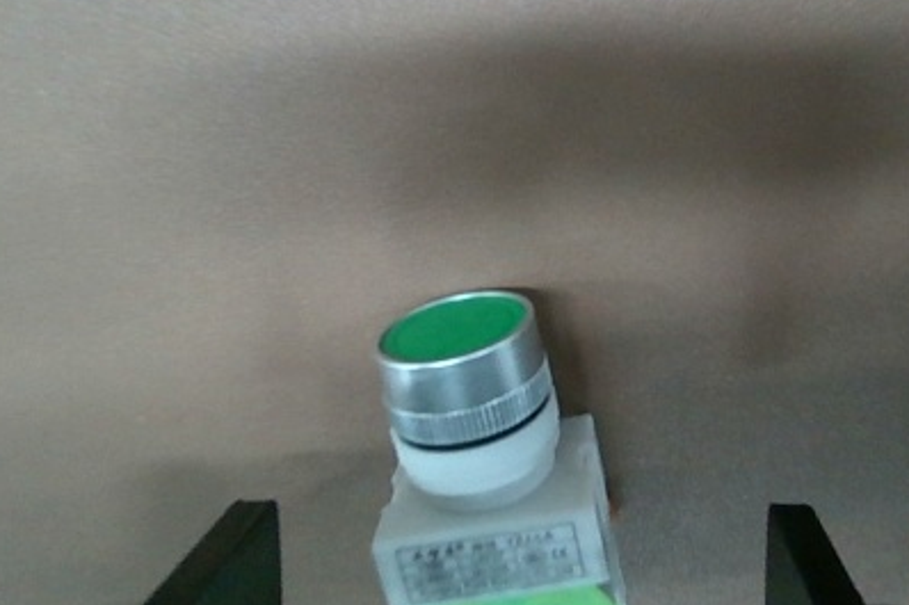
To grasp the pale green button at pixel column 464, row 425, what opening width is needed? Reply in plain English.
About 2.7 cm, judging by the image.
How far off is the pale green button at pixel column 464, row 425 from whoever took this picture? Reply in plain English.
Somewhere near 14.2 cm.
